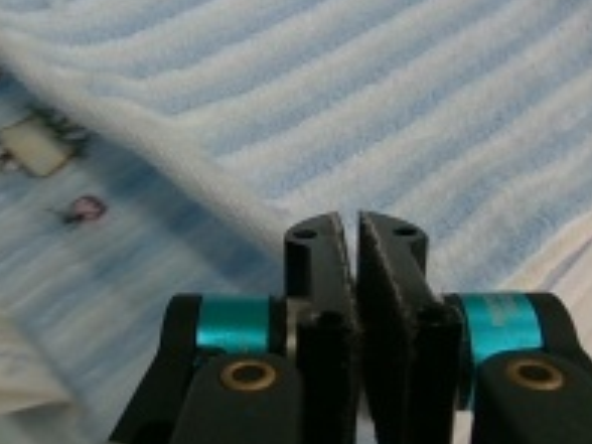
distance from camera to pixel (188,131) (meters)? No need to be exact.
Roughly 0.19m from the viewpoint.
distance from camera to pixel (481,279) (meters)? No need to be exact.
Roughly 0.17m from the viewpoint.
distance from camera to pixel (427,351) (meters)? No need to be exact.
Roughly 0.08m from the viewpoint.
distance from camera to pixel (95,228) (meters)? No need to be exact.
Roughly 0.16m from the viewpoint.
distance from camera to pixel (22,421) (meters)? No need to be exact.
Roughly 0.13m from the viewpoint.
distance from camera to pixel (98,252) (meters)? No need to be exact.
Roughly 0.16m from the viewpoint.
